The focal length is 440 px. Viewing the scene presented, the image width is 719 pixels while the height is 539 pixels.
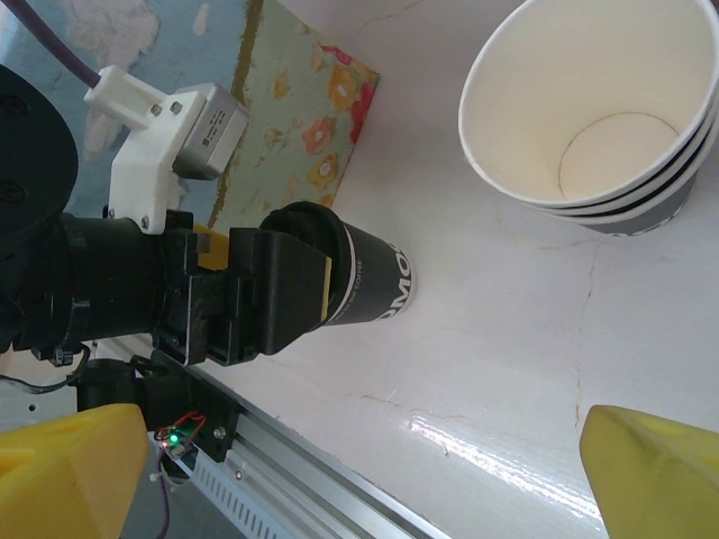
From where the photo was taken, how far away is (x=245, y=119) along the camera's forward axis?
0.710 ft

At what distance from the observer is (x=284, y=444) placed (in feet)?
1.43

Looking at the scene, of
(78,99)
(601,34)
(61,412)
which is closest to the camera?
(601,34)

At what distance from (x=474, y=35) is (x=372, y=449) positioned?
352 mm

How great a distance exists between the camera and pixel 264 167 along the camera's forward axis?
0.35 m

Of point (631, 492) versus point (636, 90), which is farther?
point (636, 90)

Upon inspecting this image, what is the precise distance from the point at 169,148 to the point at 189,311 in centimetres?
7.1

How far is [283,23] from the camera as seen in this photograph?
1.063ft

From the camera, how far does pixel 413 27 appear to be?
15.64 inches

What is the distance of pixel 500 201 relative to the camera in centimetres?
32.5

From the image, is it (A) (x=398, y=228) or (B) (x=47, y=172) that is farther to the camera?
(A) (x=398, y=228)

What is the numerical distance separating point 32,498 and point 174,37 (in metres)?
0.29

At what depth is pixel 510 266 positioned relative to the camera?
0.31m

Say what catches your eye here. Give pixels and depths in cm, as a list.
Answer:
- striped cup (595, 112): 24.0 cm

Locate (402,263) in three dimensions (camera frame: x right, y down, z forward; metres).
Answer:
(0.035, -0.005, 0.339)

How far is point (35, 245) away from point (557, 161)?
0.26 metres

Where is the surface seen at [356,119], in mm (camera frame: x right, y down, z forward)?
(0, -139, 409)

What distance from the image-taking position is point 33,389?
1.280ft
